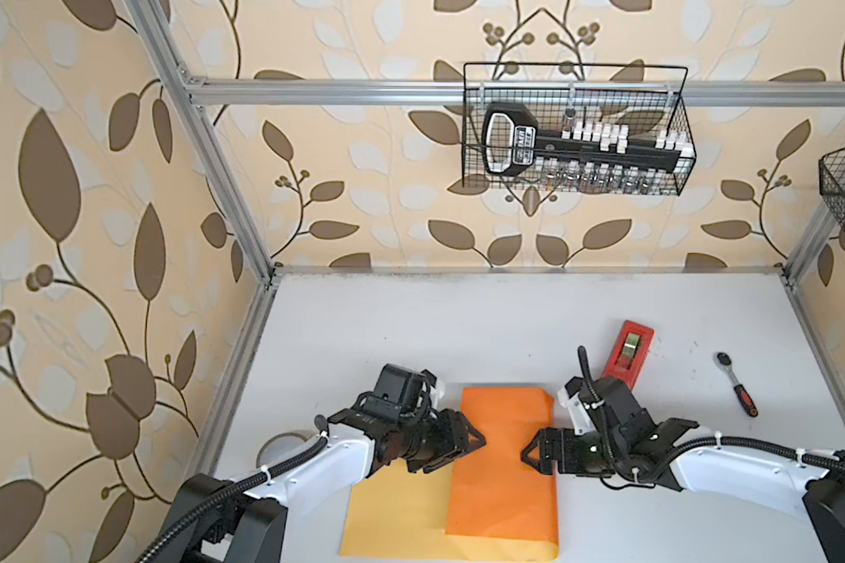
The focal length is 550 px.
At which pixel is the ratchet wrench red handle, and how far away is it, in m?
(722, 359), 1.063 m
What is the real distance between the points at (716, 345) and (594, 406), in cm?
51.0
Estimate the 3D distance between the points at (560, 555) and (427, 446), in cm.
27.4
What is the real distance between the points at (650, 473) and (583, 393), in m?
0.144
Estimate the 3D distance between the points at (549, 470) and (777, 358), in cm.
56.5
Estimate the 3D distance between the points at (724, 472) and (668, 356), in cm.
52.7
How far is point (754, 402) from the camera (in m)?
1.003
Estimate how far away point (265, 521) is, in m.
0.448
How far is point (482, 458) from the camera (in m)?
0.879
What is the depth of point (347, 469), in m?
0.598
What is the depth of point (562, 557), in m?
0.846
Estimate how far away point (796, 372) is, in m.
1.053
